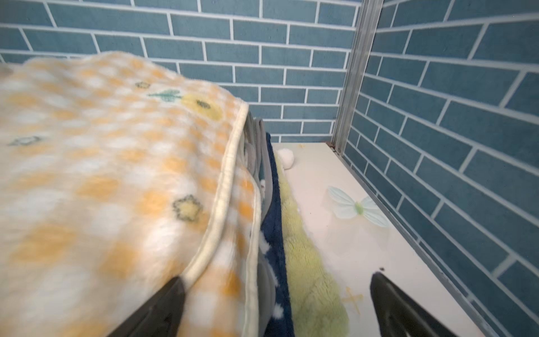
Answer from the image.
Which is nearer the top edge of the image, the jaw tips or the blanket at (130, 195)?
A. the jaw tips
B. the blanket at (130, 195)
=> B. the blanket at (130, 195)
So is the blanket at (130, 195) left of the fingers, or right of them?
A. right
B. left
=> B. left
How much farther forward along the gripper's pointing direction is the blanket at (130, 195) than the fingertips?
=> 1.9 centimeters
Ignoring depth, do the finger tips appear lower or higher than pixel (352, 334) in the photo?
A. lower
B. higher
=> B. higher
